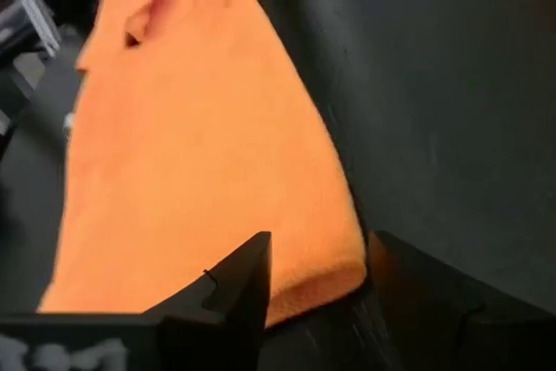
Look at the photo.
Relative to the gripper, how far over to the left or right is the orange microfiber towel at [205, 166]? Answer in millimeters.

Left: 59 millimeters

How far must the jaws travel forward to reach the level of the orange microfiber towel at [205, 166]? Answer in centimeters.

Roughly 9.4 centimeters

